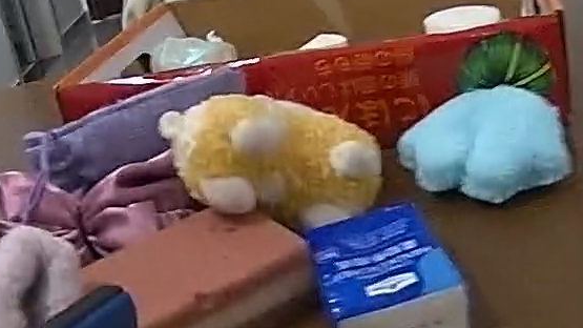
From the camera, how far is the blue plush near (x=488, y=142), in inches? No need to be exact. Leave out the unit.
15

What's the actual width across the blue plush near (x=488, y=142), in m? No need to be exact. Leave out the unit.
0.08

